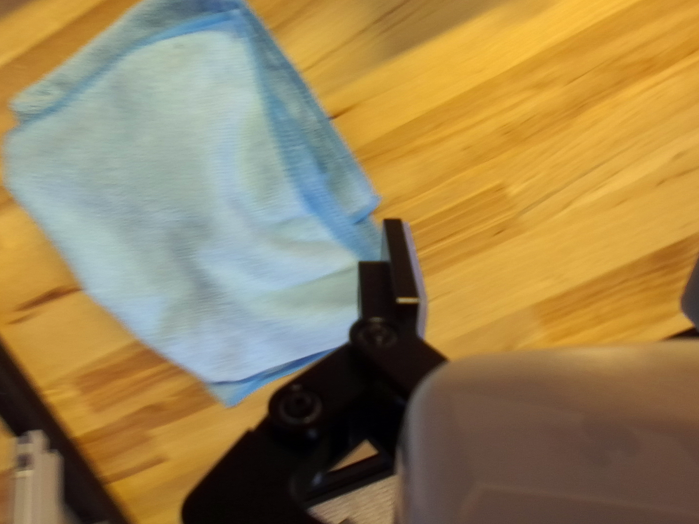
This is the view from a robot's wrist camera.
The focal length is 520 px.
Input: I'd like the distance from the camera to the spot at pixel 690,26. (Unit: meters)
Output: 0.275 m
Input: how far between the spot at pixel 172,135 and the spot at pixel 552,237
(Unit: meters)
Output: 0.224 m
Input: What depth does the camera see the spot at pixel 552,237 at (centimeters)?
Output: 31.2 cm
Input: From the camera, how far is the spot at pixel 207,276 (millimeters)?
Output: 255 mm
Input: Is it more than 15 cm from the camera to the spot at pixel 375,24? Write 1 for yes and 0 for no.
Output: 1
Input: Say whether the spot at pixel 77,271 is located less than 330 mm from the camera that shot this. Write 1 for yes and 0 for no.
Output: 1
